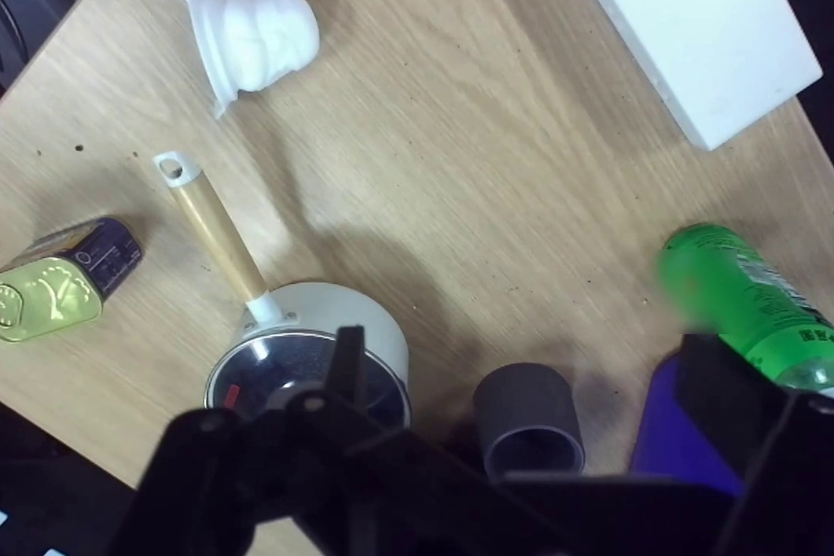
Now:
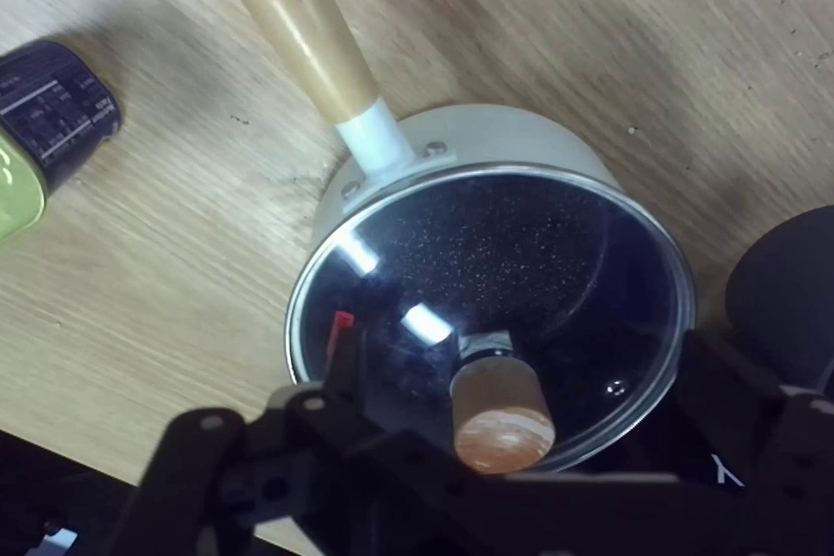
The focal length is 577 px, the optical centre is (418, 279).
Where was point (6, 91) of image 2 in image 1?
[93, 257]
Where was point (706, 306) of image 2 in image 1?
[461, 406]
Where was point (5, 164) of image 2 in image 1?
[86, 293]
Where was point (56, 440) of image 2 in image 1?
[53, 426]
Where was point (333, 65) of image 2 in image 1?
[243, 279]
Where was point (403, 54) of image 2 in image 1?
[295, 253]
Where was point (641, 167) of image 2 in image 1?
[421, 326]
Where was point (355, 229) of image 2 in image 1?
[244, 347]
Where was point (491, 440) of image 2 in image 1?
hidden
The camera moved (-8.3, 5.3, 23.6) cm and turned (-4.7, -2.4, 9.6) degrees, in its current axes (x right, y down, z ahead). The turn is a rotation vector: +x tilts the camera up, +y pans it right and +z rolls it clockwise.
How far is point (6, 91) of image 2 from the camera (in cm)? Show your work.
Match in image 1: (93, 257)
Lens distortion: small
Corrected for the turn = (93, 257) rotated by (4.7, 2.4, -9.6) degrees = (120, 262)
Disparity in y = 262 - 91 = 171 px
Pixels from centre = 262 - 279 = -17 px
Depth = (focal length * move down - pixels from centre * move ahead) / disparity = (577 * 5.3 - (-17) * 23.6) / 171 = (3058.1 - (-401.2)) / 171 = 3459.3 / 171 = 20.2 cm
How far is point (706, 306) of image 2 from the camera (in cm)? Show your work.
Match in image 1: (461, 406)
Lens distortion: small
Corrected for the turn = (461, 406) rotated by (4.7, 2.4, -9.6) degrees = (501, 347)
Disparity in x = 501 - 706 = -205 px
Pixels from centre = 501 - 418 = 83 px
Depth = (focal length * move right - pixels from centre * move ahead) / disparity = (577 * (-8.3) - 83 * 23.6) / (-205) = (-4789.1 - 1958.8) / (-205) = -6747.9 / (-205) = 32.9 cm
